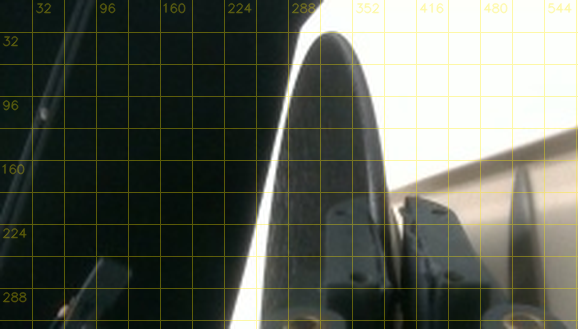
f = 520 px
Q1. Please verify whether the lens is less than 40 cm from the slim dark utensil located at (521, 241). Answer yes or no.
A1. yes

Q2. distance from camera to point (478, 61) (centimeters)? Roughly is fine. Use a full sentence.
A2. The distance from the camera to point (478, 61) is 30 cm.

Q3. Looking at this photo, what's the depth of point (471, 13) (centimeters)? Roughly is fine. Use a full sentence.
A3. The z-distance from the camera to point (471, 13) is 33 cm.

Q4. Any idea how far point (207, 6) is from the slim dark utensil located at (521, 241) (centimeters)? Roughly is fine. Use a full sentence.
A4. The distance separating point (207, 6) and the slim dark utensil located at (521, 241) is roughly 136 cm.

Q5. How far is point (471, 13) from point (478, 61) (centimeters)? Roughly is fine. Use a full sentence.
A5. The direct distance between point (471, 13) and point (478, 61) works out to 4 cm.

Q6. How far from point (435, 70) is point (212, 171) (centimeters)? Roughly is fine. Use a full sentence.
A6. A string stretched from point (212, 171) to point (435, 70) would measure 109 cm.

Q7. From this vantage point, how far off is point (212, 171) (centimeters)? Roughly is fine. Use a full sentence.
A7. The distance between the lens and point (212, 171) is 139 cm.

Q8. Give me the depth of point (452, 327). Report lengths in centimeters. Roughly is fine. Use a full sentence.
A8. Along the camera's viewing axis, point (452, 327) is 8 cm out.

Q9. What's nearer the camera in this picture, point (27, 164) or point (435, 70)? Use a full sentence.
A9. The nearer to the camera, of point (27, 164) and point (435, 70), is point (435, 70).

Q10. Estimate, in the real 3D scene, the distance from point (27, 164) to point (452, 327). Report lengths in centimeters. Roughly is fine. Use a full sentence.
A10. Point (27, 164) and point (452, 327) are 140 cm apart.

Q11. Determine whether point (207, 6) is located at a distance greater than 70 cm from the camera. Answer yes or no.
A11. yes

